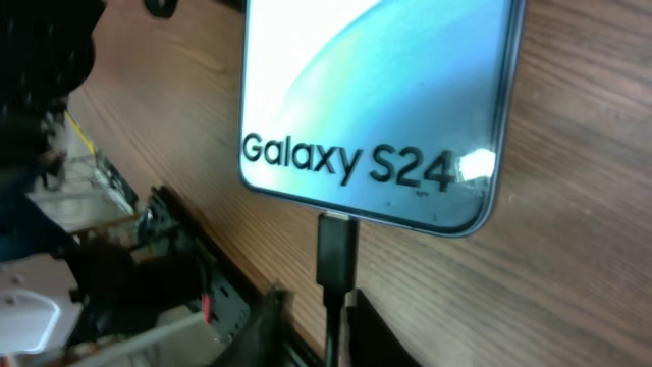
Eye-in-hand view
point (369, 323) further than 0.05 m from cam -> yep
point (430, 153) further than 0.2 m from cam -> nope
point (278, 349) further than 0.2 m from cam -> nope
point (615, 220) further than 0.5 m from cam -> nope
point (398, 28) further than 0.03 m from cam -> yep
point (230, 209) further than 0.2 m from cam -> yep
